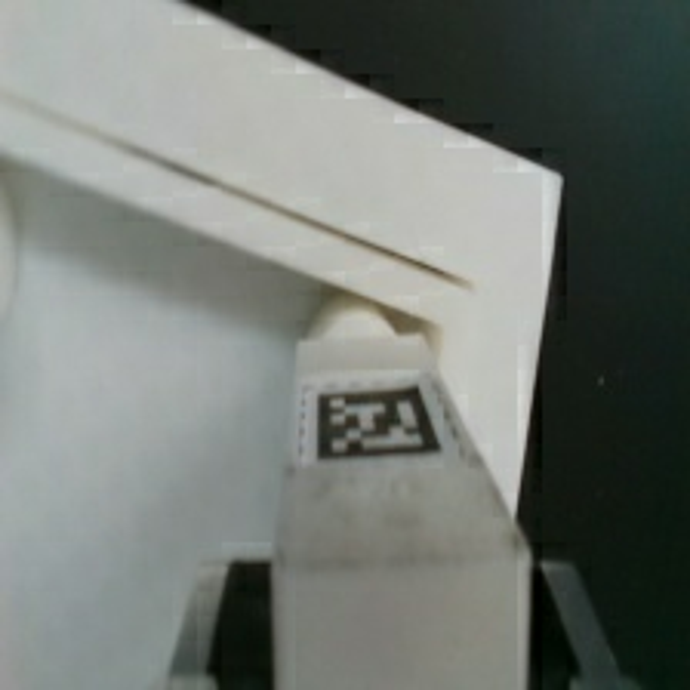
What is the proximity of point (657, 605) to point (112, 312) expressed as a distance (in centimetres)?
19.4

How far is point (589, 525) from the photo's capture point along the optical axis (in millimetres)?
171

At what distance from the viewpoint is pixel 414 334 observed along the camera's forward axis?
0.133 metres

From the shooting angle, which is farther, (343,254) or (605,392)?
(605,392)

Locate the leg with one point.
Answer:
[389,494]

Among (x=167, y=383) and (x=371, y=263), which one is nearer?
(x=371, y=263)

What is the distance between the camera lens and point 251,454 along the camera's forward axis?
0.506ft

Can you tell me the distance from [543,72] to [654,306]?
6.0 cm

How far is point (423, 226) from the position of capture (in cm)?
12.6

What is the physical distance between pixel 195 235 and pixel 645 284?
0.148 metres

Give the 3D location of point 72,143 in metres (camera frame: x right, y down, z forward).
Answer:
(-0.066, -0.026, 0.116)

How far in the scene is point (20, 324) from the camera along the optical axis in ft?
0.469

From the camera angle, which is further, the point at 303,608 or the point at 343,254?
the point at 343,254

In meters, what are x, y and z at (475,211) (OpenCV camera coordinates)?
(0.033, -0.019, 0.127)

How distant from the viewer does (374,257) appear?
125 millimetres

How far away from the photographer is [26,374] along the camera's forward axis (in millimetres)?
145

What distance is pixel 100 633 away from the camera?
154 millimetres

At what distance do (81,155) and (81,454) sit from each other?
2.27 inches
